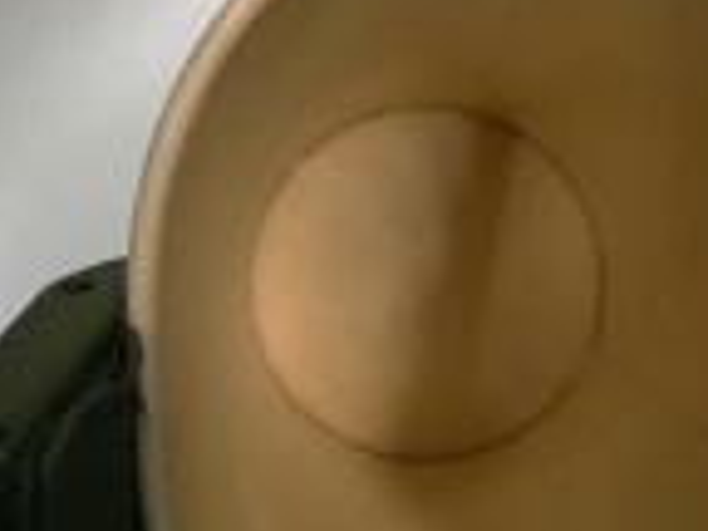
Q: Let me check the distance from the spot at 228,381 to the cup at 503,346.
A: ~2.0 inches
Q: Which is nearer in depth, the spot at 258,444 or the spot at 81,149?
A: the spot at 258,444
Q: which is deeper the spot at 228,381 or the cup at 503,346
A: the cup at 503,346
Q: the depth at the spot at 626,454?
A: ~4.9 inches
Q: distance camera the spot at 474,105
A: ~5.8 inches
